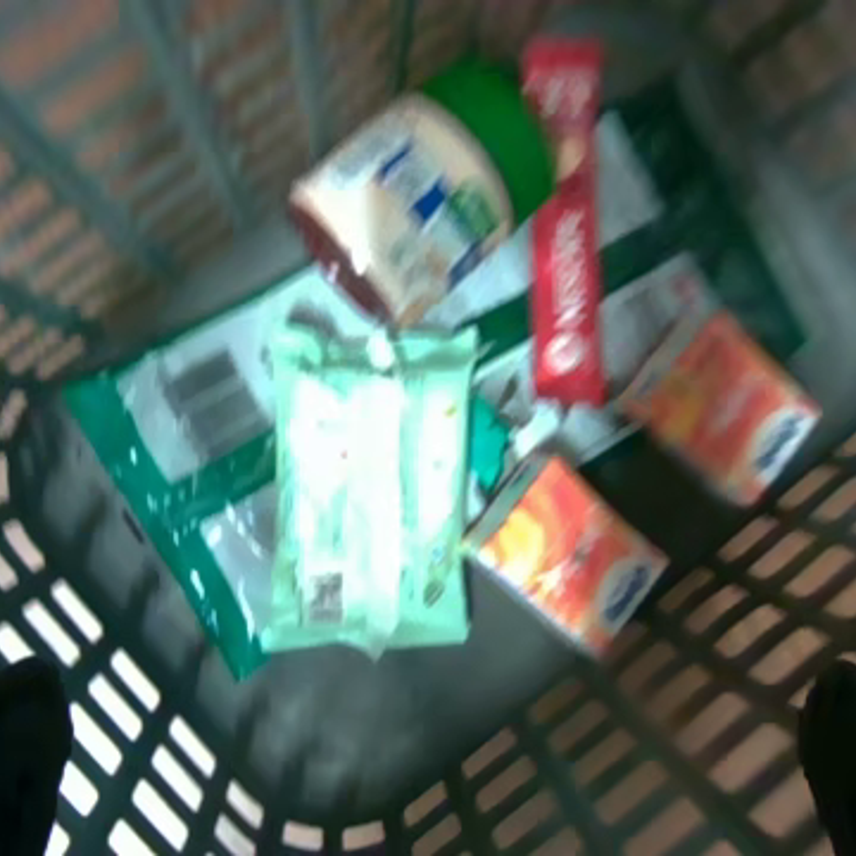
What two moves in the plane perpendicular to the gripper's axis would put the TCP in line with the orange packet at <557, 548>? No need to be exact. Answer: right 0.05 metres, then down 0.11 metres
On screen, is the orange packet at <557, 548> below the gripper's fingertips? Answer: no
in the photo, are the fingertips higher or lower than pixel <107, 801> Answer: higher
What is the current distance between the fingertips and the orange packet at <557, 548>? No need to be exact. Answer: 0.22 metres
